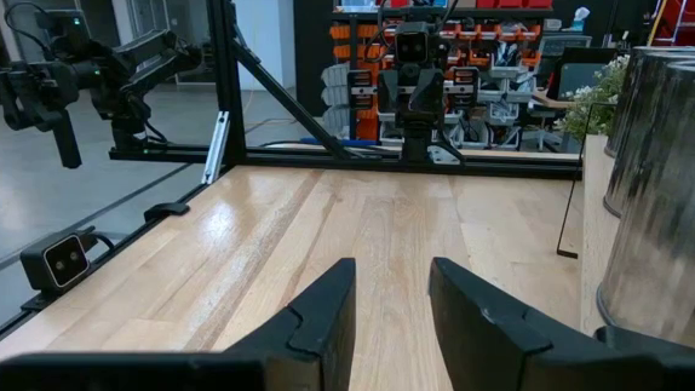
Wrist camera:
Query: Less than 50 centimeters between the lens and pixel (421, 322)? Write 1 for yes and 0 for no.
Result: 1
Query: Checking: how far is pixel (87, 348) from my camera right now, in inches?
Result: 13.1 inches
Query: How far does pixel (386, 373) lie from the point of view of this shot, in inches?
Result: 12.2 inches
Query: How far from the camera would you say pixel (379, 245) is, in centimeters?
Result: 49.7 centimeters
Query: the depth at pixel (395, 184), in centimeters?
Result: 69.8 centimeters
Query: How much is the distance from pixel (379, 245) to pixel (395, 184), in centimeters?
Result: 22.2 centimeters
